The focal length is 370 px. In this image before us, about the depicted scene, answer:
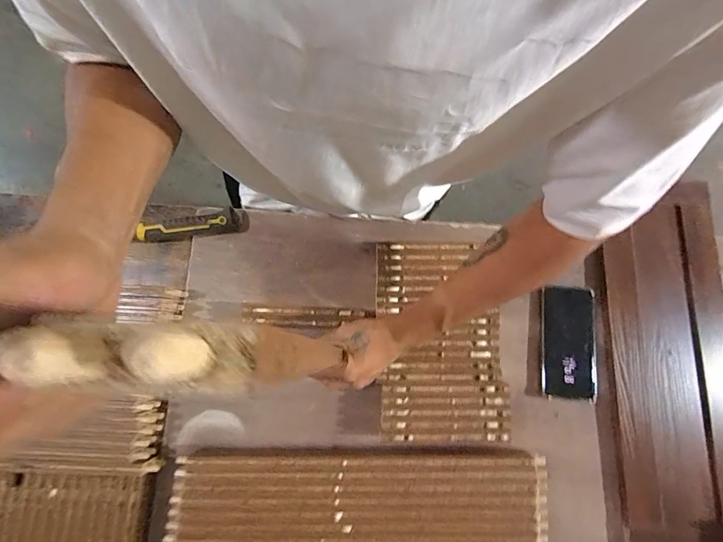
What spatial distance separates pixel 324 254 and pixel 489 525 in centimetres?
42.4

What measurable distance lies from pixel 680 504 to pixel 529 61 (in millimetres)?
613

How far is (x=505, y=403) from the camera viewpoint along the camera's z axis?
504 millimetres

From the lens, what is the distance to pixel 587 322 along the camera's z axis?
54.8 centimetres

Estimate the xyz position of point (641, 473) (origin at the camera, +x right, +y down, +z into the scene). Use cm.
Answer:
(37.7, 27.2, 50.3)

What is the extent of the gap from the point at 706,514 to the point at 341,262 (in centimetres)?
59.5

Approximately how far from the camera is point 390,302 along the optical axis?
52.8cm

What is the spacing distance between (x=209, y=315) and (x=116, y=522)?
27.4 cm

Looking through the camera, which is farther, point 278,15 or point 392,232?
point 392,232

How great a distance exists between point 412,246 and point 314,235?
0.506ft

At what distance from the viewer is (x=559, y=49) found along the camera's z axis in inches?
7.37

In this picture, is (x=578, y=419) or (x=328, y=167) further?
(x=578, y=419)

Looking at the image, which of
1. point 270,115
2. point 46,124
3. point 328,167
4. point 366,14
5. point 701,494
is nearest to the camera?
point 366,14

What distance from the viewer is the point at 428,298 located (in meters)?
0.44

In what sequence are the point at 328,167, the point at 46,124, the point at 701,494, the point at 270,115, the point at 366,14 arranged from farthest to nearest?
the point at 46,124, the point at 701,494, the point at 328,167, the point at 270,115, the point at 366,14

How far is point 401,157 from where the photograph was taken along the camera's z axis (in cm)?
28.7

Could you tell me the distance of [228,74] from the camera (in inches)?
8.72

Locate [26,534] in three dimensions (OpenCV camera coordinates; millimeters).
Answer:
(-414, 326, 462)

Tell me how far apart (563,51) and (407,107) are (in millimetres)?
82

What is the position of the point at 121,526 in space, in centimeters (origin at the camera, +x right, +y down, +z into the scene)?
(-29.9, 31.8, 46.5)

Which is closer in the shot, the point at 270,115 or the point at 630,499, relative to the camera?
the point at 270,115

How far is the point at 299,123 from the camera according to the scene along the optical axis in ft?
0.83

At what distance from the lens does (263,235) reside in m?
0.57
